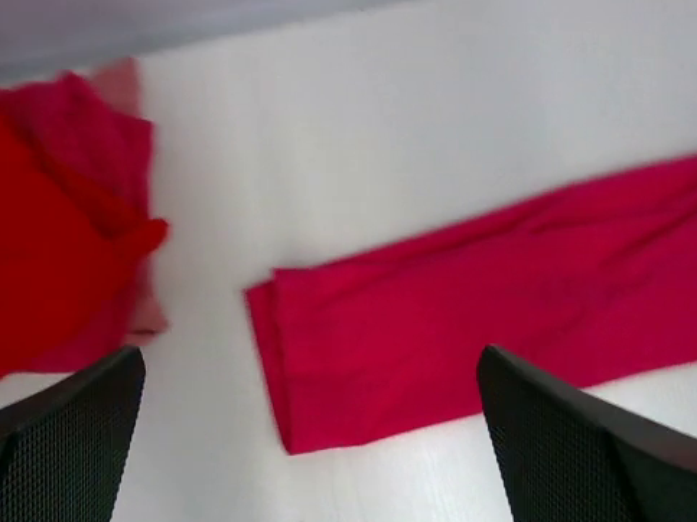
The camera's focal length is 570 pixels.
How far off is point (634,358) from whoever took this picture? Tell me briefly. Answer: Looks like 17.5 inches.
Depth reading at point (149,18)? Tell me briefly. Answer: Estimated at 19.1 inches.
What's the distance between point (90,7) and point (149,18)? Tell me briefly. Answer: ~1.9 inches
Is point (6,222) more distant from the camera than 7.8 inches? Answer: yes
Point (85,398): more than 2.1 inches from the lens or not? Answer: yes
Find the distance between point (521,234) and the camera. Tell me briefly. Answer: 17.9 inches or so.
